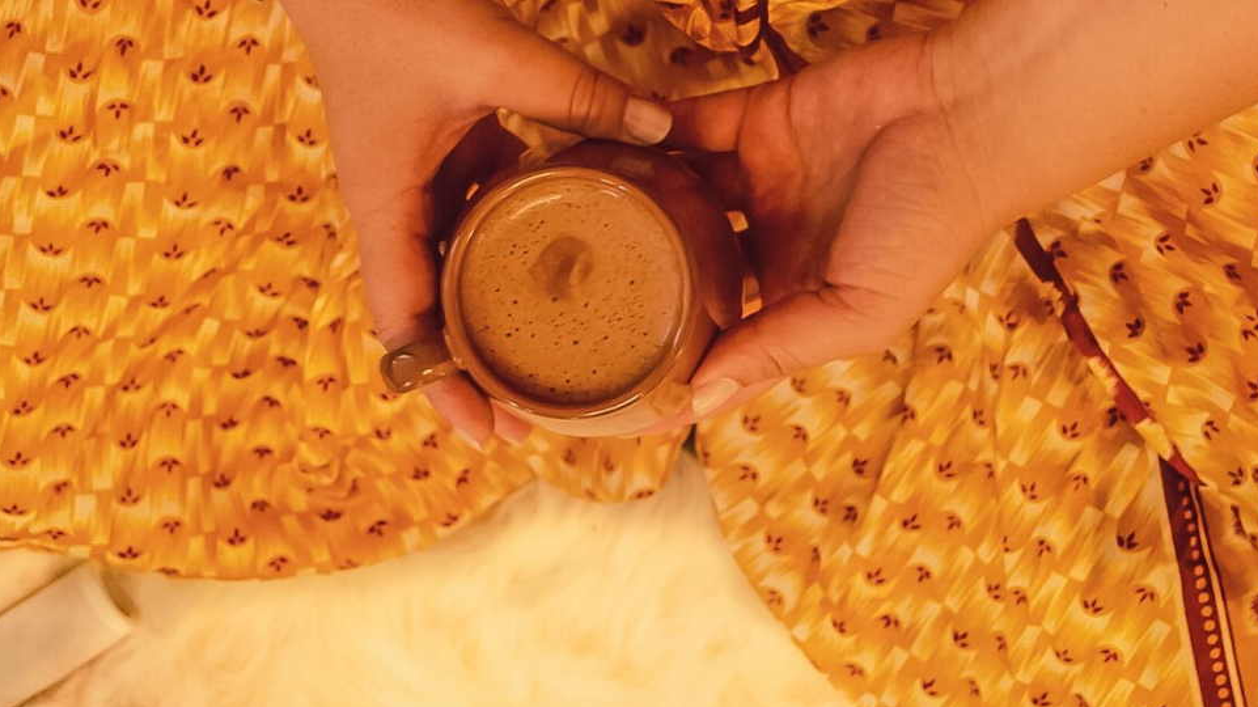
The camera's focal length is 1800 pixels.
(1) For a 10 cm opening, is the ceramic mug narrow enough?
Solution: Yes
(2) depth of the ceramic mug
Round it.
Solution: 52 cm
